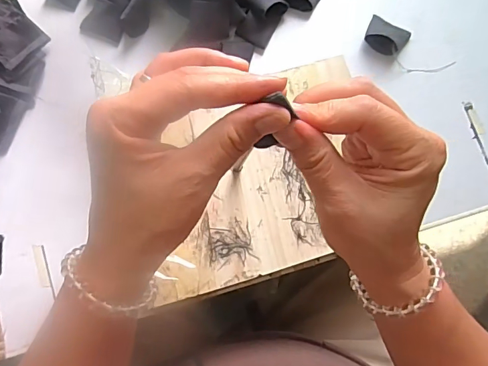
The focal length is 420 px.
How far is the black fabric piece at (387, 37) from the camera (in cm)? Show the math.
Edge pixels: (367, 27), (404, 47)
Actual span ≈ 4.4 cm
Span in pixels = √((404 − 367)² + (47 − 27)²) = 42 px
Distance from the camera = focal length × actual span ÷ span in pixels = 420 × 4.4 ÷ 42 = 44.0 cm
